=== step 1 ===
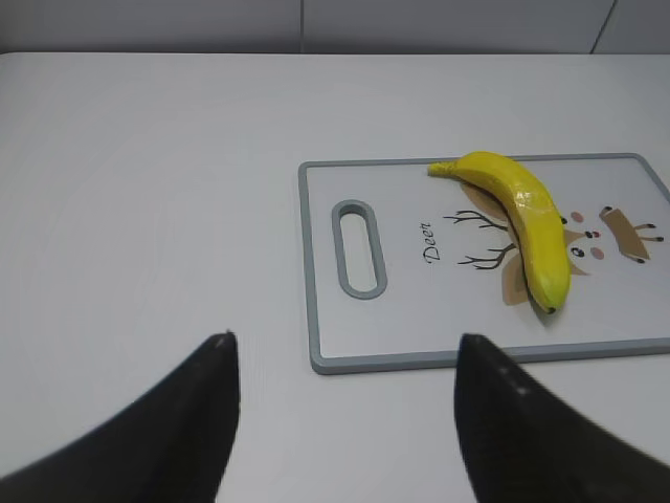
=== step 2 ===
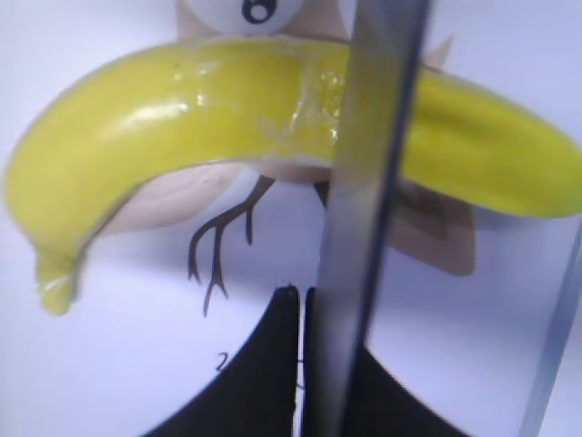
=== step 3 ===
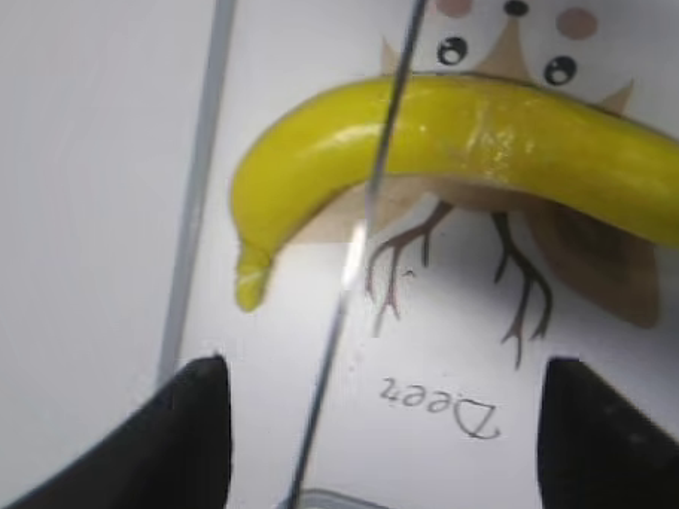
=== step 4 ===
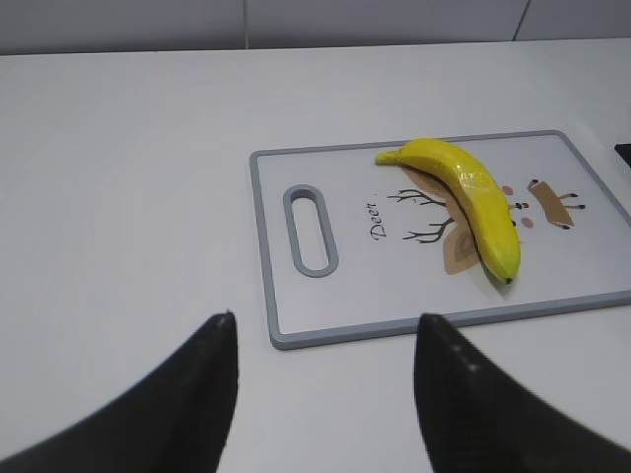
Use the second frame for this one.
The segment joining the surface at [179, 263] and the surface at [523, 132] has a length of 12.1 centimetres.
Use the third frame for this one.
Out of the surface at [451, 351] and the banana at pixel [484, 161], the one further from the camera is the surface at [451, 351].
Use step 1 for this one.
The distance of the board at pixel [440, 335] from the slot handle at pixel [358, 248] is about 10.7 centimetres.
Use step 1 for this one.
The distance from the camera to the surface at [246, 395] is 36.5 centimetres.
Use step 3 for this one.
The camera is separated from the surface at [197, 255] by 29.9 centimetres.
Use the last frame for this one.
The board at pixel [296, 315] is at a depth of 39.0 centimetres.
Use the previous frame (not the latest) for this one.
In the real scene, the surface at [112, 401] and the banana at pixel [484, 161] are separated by 19.2 centimetres, point to point.
